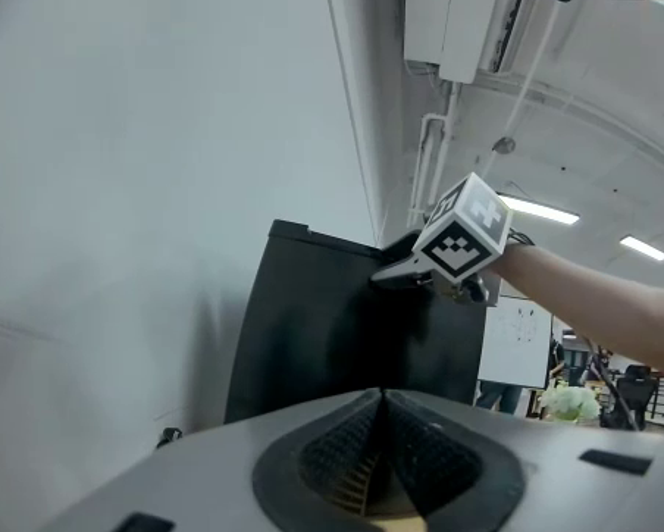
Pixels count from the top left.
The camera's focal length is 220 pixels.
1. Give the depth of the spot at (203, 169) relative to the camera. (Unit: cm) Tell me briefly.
Its depth is about 42.7 centimeters.
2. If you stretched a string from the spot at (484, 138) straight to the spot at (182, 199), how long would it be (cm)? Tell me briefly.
Approximately 328.7 centimeters.
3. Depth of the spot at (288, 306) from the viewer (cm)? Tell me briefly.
Looks like 31.4 centimeters.
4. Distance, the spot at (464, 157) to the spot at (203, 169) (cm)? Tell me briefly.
Roughly 342.5 centimeters.
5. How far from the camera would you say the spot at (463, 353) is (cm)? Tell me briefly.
Looks like 32.2 centimeters.
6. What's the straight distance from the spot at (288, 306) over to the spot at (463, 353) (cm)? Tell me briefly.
I'd say 30.1 centimeters.
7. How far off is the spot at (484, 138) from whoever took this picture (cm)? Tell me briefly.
The camera is 226.0 centimeters from the spot at (484, 138).
